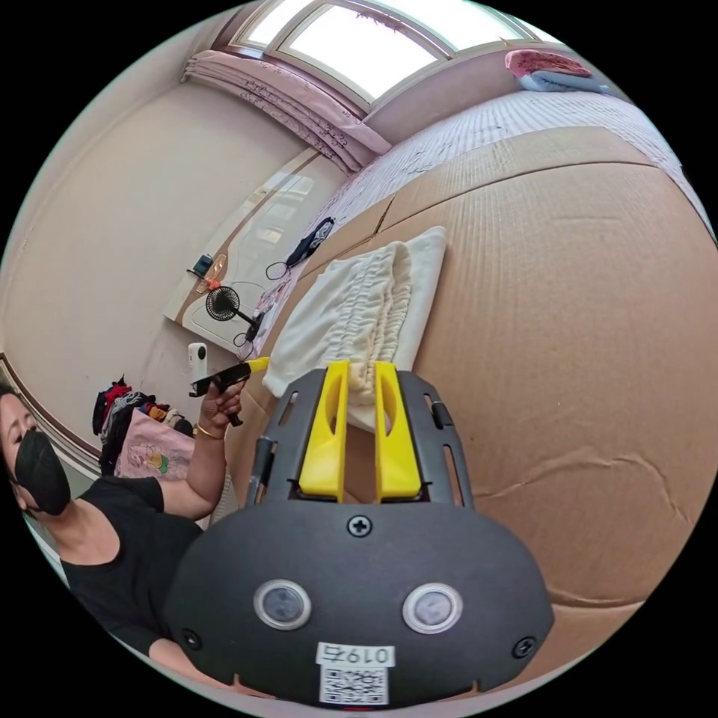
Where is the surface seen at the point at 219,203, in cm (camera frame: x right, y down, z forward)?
(-135.2, -154.8, 137.8)

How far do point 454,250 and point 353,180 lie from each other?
2.293 meters

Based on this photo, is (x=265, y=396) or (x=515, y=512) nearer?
(x=515, y=512)

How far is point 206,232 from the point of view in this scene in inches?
53.30

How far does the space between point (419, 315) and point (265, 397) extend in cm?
60.0

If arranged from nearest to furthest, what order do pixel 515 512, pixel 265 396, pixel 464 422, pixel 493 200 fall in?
pixel 515 512 → pixel 464 422 → pixel 493 200 → pixel 265 396

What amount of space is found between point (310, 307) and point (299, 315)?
46 mm

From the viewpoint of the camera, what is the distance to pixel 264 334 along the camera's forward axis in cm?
112.4

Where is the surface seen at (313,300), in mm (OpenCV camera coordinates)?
(-112, -154, 474)

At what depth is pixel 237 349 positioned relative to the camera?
1.554 meters

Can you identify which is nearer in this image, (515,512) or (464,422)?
(515,512)

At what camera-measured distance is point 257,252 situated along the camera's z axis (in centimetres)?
161.3

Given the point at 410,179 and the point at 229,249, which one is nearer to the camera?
the point at 410,179

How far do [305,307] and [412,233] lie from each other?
11.97 inches

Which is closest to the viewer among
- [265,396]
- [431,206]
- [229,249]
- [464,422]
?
[464,422]

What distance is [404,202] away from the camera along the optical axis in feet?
1.716

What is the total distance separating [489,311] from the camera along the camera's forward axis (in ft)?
0.699

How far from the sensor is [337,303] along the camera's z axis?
348mm

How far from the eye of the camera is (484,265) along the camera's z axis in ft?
0.789

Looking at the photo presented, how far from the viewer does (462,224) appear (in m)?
0.301

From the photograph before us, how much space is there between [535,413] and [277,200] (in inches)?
99.39

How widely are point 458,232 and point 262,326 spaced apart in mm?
1164

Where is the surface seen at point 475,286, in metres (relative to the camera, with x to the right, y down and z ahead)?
(0.149, -0.104, 0.241)
